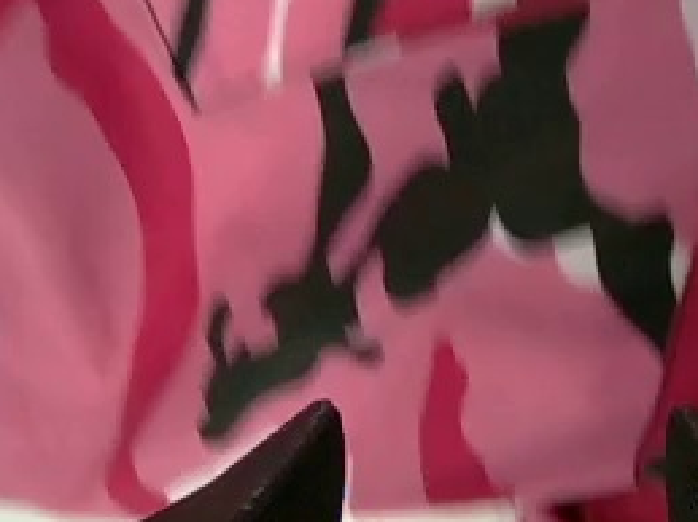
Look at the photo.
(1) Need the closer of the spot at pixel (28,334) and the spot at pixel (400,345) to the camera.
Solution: The spot at pixel (400,345) sits closer.
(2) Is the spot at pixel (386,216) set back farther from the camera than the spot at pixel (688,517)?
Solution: Yes
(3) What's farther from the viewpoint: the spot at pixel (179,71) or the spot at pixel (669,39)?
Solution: The spot at pixel (179,71), I'd say.
